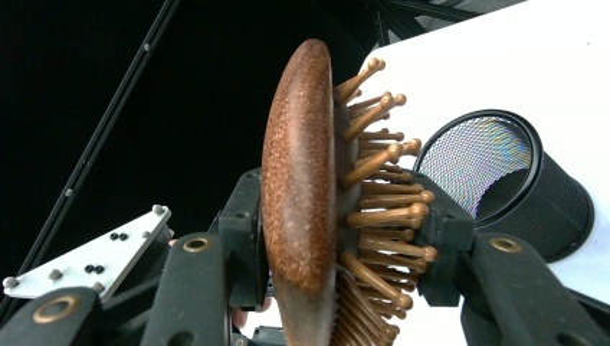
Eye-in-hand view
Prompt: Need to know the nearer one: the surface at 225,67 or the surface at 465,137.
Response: the surface at 465,137

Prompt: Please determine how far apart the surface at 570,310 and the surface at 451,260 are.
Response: 27 millimeters

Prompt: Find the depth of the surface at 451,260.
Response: 77 millimeters

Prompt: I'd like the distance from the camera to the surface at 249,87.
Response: 1278 millimeters

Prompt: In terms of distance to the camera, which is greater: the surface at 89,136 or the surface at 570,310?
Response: the surface at 89,136

